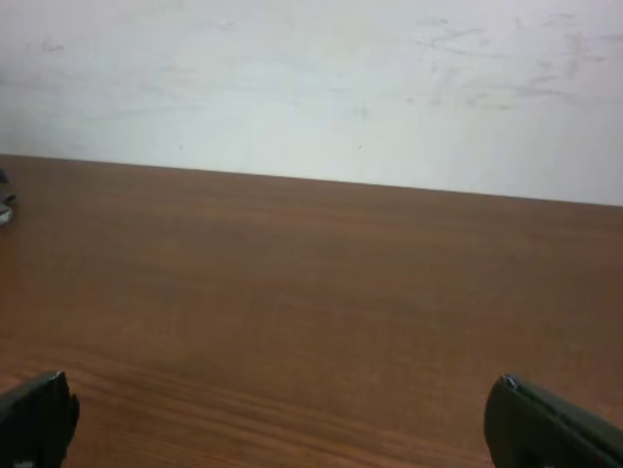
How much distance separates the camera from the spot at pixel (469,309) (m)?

0.391 meters.

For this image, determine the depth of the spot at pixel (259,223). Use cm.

51.8 centimeters.

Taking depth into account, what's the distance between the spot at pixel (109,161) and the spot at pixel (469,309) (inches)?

22.7 inches.

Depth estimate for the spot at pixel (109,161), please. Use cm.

69.2 centimeters.

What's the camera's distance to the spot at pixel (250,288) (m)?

0.410 meters.

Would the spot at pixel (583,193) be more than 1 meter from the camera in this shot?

Nope.

